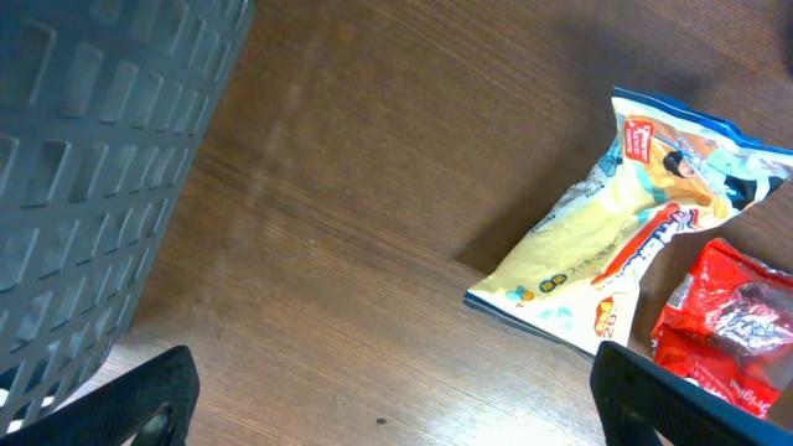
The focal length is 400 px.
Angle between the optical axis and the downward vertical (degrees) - 7 deg
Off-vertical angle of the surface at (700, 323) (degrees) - 50 deg
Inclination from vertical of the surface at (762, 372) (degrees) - 60 deg
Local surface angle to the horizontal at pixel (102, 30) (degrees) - 85 deg
